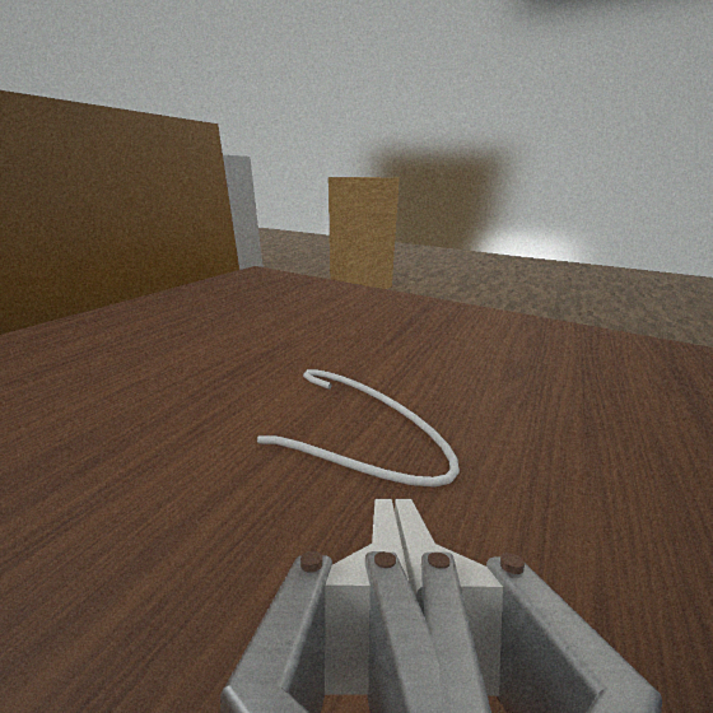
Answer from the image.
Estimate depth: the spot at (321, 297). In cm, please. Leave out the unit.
54.9
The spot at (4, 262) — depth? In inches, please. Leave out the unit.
17.2
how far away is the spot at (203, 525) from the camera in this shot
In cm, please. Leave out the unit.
19.1
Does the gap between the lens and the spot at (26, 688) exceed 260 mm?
no
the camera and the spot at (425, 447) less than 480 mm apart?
yes
